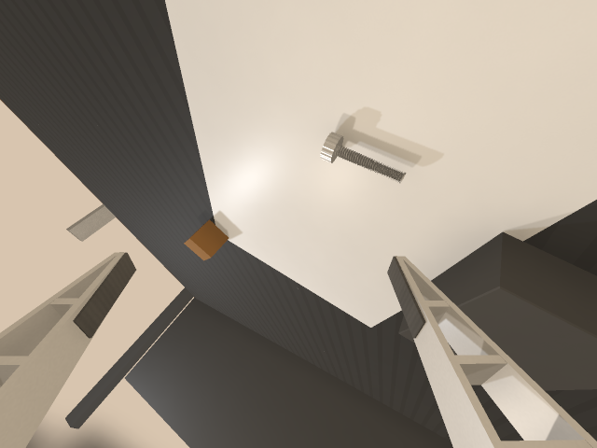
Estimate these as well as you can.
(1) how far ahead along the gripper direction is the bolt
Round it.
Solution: Around 9 cm
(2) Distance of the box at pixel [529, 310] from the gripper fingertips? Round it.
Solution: Around 15 cm
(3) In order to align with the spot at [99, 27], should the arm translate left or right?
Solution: Left
